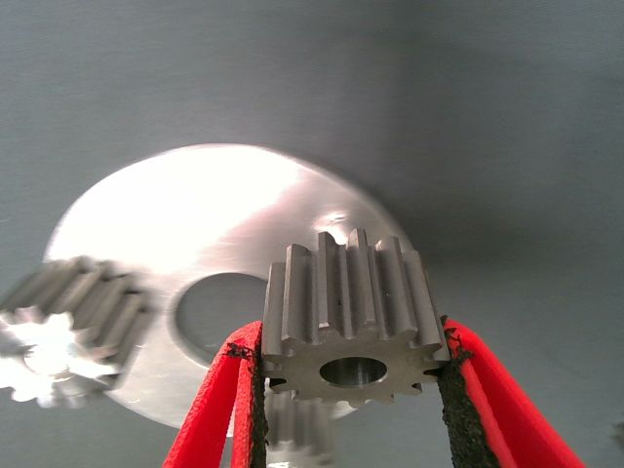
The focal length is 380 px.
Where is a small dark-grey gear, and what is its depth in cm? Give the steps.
Location: (354, 333)
Endpoints: (263, 328), (434, 309)
Apparent span = sqrt((434 - 263)^2 + (328 - 309)^2) = 172 px
True span ≈ 3.7 cm
Distance from the camera = focal length * true span / apparent span = 380 * 3.7 / 172 = 8.2 cm
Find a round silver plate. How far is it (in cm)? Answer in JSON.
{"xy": [187, 214], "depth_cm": 12.2}
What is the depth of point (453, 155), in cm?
12.4
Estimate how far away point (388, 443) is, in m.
0.191
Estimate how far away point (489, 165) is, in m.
0.127
